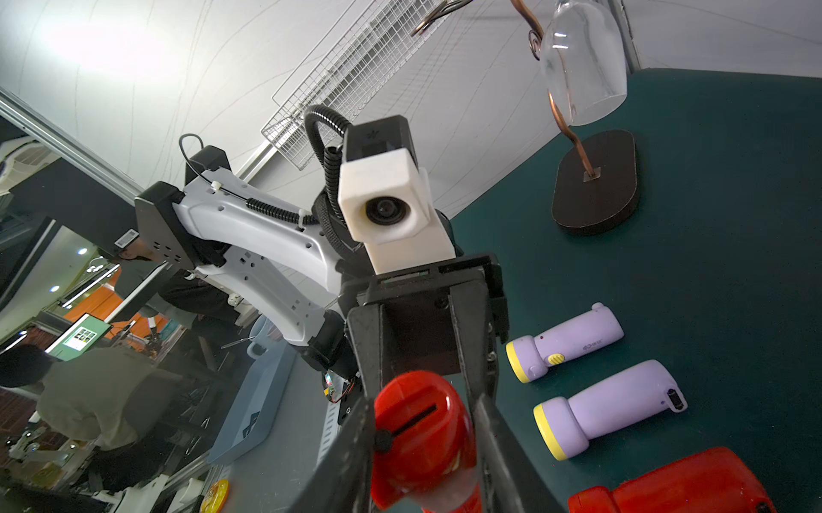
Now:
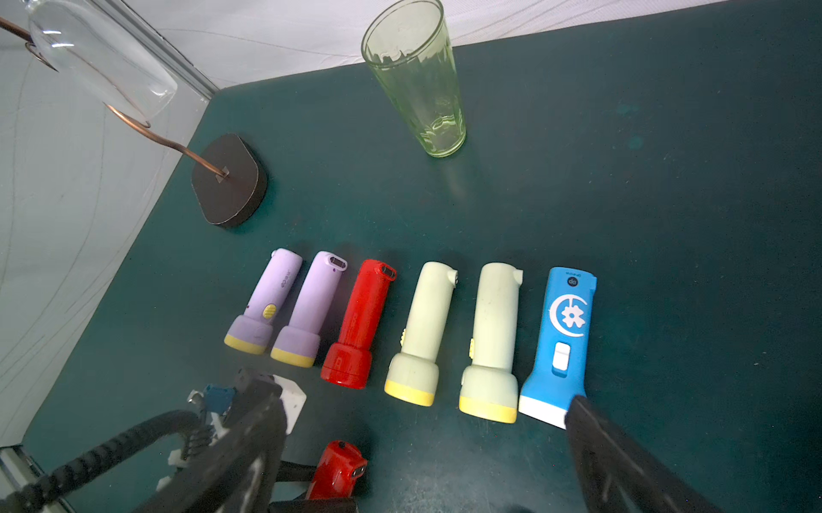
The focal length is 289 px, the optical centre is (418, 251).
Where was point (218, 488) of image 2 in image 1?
on the gripper
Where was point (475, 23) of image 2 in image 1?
out of view
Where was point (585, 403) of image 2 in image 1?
moved
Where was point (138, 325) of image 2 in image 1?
hidden
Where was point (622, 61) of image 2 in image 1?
out of view
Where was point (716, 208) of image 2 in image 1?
out of view
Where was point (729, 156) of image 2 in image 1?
out of view
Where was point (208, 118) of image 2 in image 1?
hidden
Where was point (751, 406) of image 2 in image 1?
out of view
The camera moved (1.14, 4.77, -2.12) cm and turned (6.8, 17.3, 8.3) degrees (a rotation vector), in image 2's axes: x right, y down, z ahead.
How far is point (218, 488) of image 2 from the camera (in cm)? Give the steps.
Match in image 1: it moves with the camera, so can't triangulate
Depth ≈ 6.5 cm
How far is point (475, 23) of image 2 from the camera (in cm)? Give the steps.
Match in image 1: out of view, so can't triangulate
Depth ≈ 40.4 cm
